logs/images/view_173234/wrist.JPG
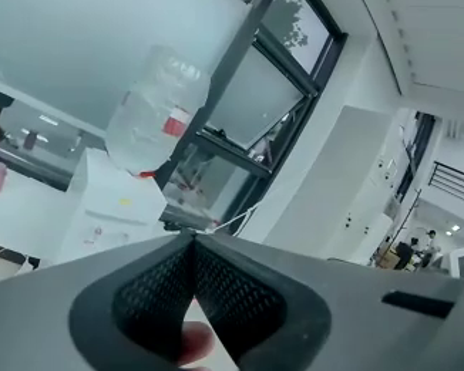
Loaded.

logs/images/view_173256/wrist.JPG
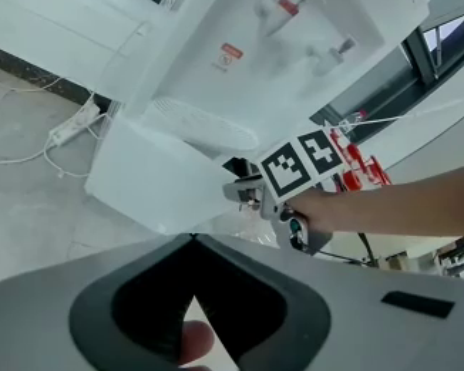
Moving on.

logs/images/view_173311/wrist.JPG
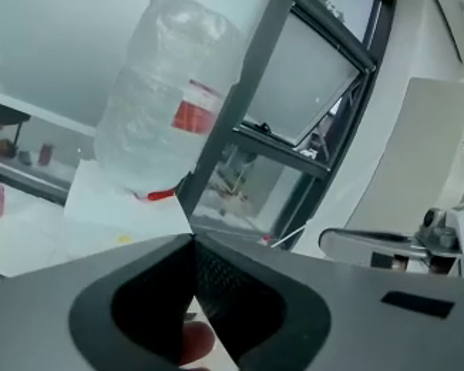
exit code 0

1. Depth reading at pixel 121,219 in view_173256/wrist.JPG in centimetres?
~61.9 centimetres.
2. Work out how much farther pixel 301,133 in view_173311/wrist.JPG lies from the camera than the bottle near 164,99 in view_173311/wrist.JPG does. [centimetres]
~111.1 centimetres.
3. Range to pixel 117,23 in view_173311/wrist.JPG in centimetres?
~65.8 centimetres.
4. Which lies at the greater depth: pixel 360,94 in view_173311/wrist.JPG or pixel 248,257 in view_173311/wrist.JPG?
Pixel 360,94 in view_173311/wrist.JPG.
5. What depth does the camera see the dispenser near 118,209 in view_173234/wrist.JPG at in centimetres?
~66.1 centimetres.
